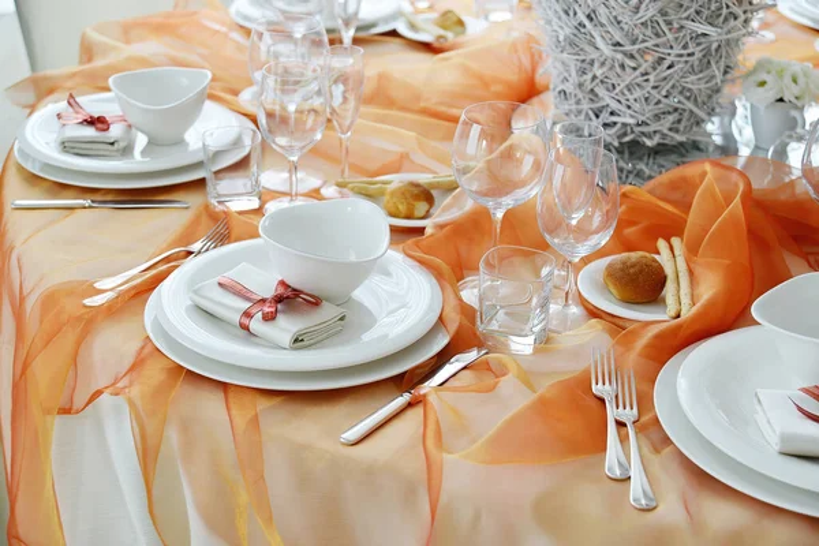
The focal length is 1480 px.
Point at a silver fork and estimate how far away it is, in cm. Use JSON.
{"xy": [629, 421], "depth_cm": 139.5}
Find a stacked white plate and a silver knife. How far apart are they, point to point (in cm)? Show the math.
Stacked white plate: at (325, 365), depth ≈ 144.6 cm
Silver knife: at (98, 204), depth ≈ 183.3 cm
Gap in the image plane ≈ 35.1 cm
Depth gap = 183.3 - 144.6 = 38.7 cm
Distance = √(gap in the image plane² + depth gap²) = √(35.1² + 38.7²) = 52.2 cm
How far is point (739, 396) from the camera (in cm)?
140.3
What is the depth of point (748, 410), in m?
1.386
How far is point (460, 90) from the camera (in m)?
2.180
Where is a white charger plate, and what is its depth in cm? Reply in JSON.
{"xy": [290, 378], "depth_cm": 145.5}
